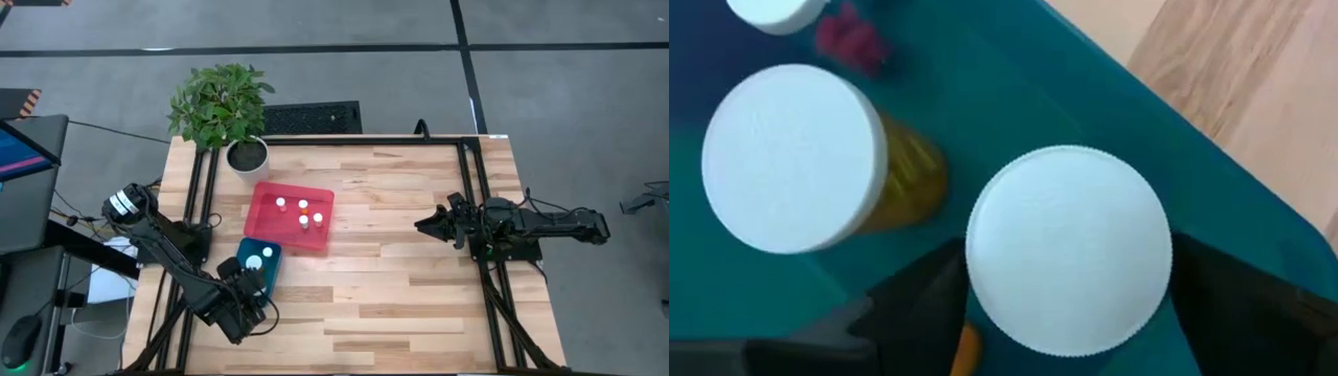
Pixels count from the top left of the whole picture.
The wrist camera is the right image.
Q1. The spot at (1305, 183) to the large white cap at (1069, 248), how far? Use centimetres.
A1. Approximately 11.3 centimetres.

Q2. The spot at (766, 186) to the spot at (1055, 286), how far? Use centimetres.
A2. Approximately 6.6 centimetres.

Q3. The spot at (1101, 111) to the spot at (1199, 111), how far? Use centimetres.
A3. Approximately 3.7 centimetres.

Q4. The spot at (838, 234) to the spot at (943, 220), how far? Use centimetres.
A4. Approximately 7.5 centimetres.

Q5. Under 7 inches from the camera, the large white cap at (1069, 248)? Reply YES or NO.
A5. YES.

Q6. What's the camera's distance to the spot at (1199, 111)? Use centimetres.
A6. 15.3 centimetres.

